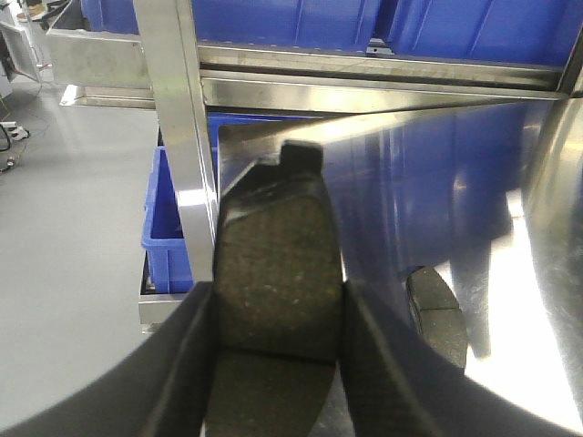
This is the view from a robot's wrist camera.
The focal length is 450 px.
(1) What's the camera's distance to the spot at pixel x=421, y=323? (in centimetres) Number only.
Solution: 37.1
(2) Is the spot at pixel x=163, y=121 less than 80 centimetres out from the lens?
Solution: Yep.
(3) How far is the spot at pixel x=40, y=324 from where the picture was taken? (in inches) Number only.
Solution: 51.8
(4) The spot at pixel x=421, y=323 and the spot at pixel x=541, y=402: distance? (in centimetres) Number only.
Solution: 9.6
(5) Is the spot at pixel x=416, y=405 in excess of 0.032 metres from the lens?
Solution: Yep.
